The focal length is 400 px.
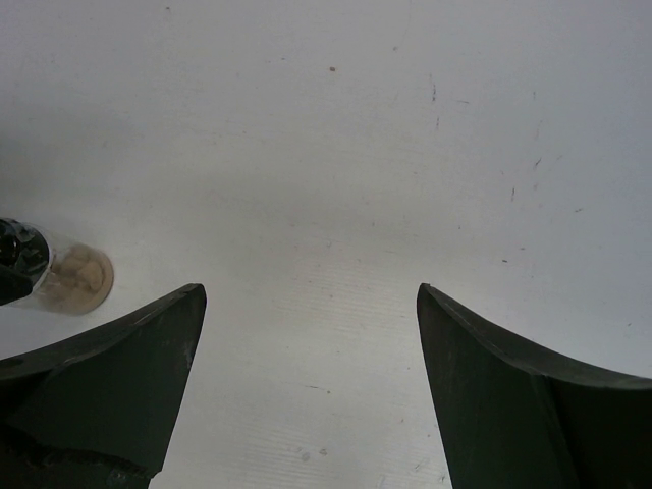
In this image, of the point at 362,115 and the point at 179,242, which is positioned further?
the point at 362,115

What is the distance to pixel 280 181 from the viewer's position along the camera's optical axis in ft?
1.305

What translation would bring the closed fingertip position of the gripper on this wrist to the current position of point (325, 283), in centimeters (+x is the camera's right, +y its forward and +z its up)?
(0.5, 22.1, -1.4)

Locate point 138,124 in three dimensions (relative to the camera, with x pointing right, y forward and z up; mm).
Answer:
(-199, 417, 133)

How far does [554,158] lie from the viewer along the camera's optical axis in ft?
1.310

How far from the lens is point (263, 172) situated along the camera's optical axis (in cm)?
40.1

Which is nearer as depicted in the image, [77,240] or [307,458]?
[307,458]

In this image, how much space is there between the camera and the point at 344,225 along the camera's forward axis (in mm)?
385

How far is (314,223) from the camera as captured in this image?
38.6cm

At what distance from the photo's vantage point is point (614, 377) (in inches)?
2.83

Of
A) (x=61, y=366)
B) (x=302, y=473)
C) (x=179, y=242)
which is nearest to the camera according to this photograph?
(x=61, y=366)

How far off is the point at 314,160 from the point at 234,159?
0.265 ft

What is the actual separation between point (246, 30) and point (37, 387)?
0.470 m

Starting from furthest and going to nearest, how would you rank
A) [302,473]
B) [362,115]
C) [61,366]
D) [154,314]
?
[362,115]
[302,473]
[154,314]
[61,366]

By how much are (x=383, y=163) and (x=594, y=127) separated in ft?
0.731

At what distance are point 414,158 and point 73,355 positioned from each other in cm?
36.8

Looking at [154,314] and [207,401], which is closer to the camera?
[154,314]

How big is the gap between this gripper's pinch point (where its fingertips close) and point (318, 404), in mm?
226

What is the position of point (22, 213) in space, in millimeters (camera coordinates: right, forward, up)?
(-304, 394, 37)

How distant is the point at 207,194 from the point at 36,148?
193mm

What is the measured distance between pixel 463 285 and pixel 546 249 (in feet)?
0.293

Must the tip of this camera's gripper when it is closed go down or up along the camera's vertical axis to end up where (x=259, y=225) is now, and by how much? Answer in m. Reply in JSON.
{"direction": "up", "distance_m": 0.041}

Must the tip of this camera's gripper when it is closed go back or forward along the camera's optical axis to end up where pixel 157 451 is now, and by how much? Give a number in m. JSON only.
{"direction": "back", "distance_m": 0.037}

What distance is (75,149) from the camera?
41.2cm

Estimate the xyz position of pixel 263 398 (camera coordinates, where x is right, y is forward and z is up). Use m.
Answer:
(-0.055, 0.345, -0.128)

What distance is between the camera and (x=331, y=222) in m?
0.386

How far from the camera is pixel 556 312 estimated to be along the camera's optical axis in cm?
36.0
